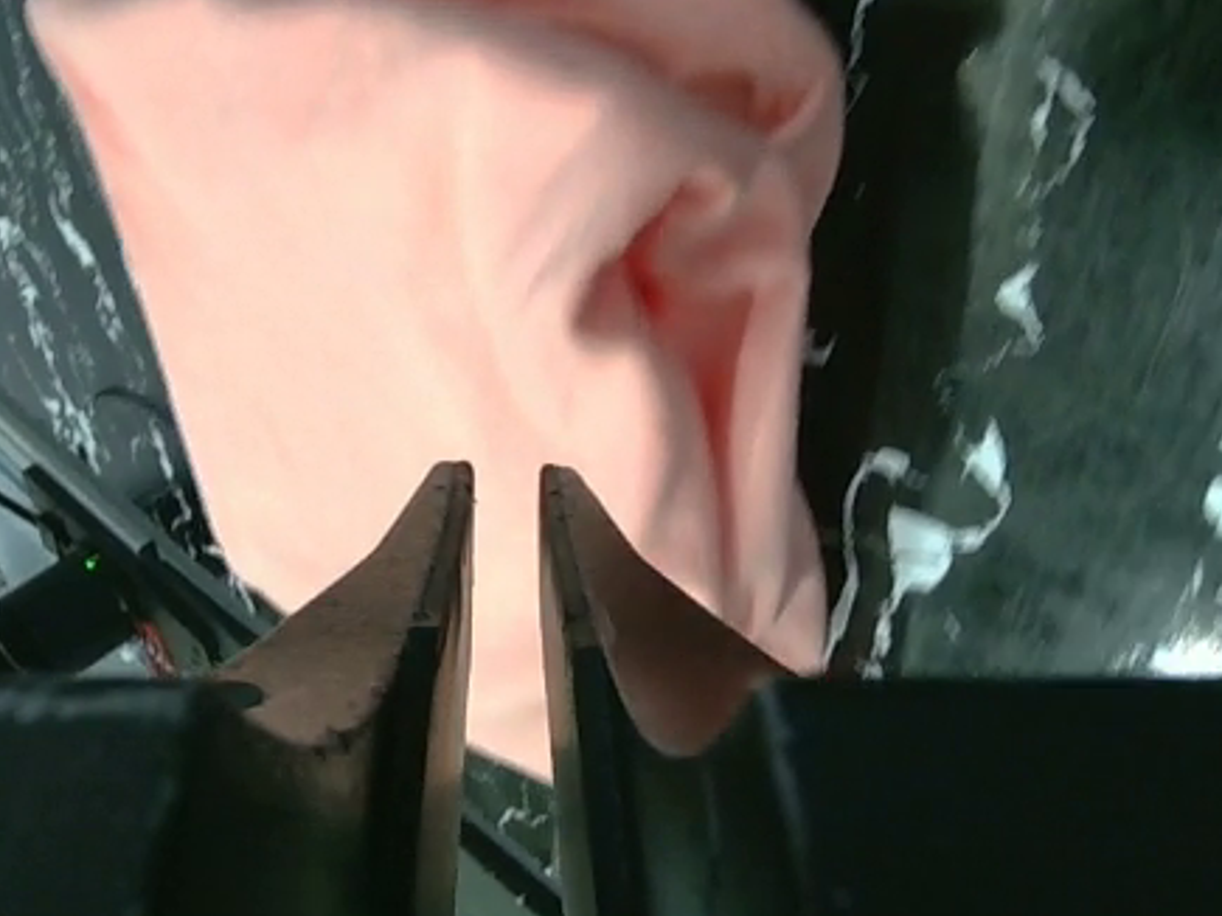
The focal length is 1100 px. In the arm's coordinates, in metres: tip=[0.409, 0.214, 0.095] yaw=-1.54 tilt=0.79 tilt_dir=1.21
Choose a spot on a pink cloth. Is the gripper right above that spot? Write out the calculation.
Pink cloth: pixel (464, 189)
Where the gripper would land: (750, 308)
Gap right in the picture ≈ -0.048 m
Gap up in the picture ≈ 0.013 m
Picture right, in the arm's axes = (cos(yaw), sin(yaw)) = (cos(-1.54), sin(-1.54)) = (0.031, -1.000)
Picture up, in the arm's axes = (-sin(yaw), cos(yaw)) = (1.000, 0.031)
Move = gap right * picture right + gap up * picture up = -0.048 * (0.031, -1.000) + 0.013 * (1.000, 0.031) = (0.012, 0.048) m
Target = tip + move = (0.409, 0.214) + (0.012, 0.048) = (0.421, 0.262) m
Length of the move = sqrt(0.012^2 + 0.048^2) = 0.049 m
Lined up (within 0.02 m)? 0.049 >= 0.02, so no
